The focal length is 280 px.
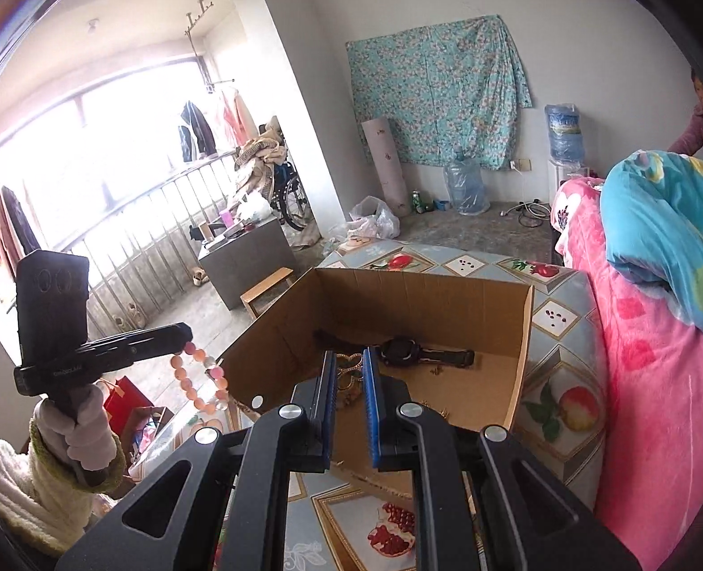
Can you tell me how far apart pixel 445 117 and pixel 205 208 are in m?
2.314

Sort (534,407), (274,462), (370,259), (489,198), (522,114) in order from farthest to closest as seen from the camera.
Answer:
1. (489,198)
2. (522,114)
3. (370,259)
4. (534,407)
5. (274,462)

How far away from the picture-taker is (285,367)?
1.212 feet

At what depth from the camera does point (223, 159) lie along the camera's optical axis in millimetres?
2443

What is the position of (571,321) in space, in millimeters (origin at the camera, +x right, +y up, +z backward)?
(310, -49, -294)

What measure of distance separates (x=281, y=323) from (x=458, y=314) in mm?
229

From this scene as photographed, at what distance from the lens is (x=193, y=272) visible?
2.347 m

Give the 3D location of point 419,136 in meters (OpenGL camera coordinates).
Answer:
(0.521, 1.140, -1.842)

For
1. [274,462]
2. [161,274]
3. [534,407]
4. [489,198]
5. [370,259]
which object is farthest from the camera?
[161,274]

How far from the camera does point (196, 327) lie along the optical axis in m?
1.655

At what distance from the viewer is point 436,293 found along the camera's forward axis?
31.4 cm

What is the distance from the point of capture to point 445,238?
1651mm

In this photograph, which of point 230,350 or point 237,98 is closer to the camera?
point 230,350

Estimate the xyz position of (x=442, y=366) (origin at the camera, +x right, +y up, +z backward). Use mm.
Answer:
(115, -102, -324)

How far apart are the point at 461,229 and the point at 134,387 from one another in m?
2.130

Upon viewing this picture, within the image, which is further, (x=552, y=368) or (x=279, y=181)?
(x=279, y=181)

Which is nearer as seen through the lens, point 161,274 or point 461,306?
point 461,306

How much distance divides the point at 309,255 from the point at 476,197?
129.4cm

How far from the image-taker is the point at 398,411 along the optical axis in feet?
0.254

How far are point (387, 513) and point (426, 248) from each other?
51.3 cm

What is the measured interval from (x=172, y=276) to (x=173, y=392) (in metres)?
1.437

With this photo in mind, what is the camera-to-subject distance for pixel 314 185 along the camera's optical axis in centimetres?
190.9

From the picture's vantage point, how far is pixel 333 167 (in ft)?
5.928
